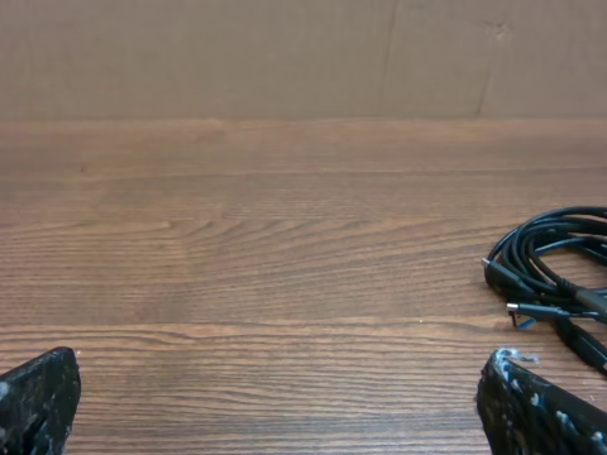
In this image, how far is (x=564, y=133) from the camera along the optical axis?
1.877ft

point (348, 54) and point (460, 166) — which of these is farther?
point (348, 54)

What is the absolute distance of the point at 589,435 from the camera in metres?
0.065

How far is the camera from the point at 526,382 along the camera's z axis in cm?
8.1

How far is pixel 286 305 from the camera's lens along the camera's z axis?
299 mm

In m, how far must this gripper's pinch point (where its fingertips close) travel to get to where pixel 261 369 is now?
0.169

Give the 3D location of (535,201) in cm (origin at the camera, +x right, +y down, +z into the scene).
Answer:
(23.5, -2.6, 42.4)

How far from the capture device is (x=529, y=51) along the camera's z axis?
0.566 metres

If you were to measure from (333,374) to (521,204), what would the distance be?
11.25 inches

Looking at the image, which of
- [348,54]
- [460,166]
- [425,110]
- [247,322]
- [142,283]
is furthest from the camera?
[425,110]

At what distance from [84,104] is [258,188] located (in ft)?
1.047

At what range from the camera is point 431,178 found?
18.03 inches

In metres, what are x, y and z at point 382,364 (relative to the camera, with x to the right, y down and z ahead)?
(0.050, 0.087, 0.262)

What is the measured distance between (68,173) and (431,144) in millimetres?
434

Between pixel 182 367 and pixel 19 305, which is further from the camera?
pixel 19 305

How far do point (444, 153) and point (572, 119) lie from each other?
0.251 m

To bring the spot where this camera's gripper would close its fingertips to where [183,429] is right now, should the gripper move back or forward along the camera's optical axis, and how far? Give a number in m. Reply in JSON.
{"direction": "forward", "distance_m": 0.126}

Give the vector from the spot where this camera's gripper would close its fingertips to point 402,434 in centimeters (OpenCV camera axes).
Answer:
(5.9, 7.9, 13.1)

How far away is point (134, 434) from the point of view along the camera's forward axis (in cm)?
21.7

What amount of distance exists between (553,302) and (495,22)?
0.420 meters

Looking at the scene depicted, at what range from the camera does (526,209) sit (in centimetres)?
41.3

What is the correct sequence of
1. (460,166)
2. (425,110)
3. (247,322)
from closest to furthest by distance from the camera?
(247,322) < (460,166) < (425,110)

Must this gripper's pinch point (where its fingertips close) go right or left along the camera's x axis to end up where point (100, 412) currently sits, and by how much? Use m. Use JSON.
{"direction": "left", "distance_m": 0.110}

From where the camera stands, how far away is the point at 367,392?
0.246 meters

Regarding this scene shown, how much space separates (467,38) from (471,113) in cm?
10.6

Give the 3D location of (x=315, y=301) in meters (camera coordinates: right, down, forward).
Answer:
(0.008, 0.054, 0.303)

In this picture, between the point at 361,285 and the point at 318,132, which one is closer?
the point at 361,285
